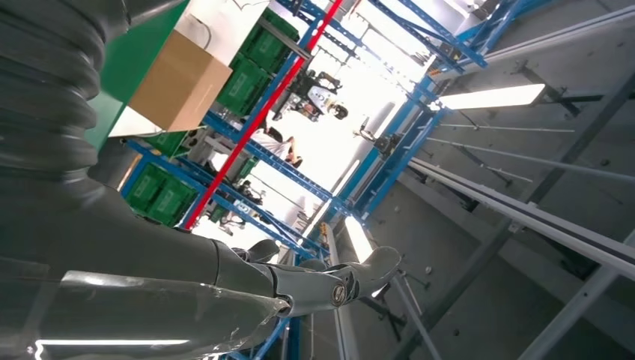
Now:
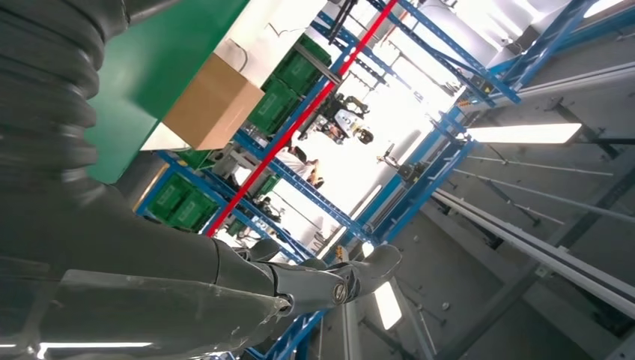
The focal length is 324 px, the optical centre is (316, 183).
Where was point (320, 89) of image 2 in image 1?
[290, 66]
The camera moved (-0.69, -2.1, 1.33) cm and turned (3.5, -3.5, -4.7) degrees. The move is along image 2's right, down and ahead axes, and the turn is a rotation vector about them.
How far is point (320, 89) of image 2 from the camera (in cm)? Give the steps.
Same point in image 1: (290, 66)
Lens distortion: small
Corrected for the turn = (290, 66) rotated by (-3.5, 3.5, 4.7) degrees = (319, 87)
Shift in y = 87 − 89 = -2 px, too small to triangulate
Depth ≈ 226.2 cm
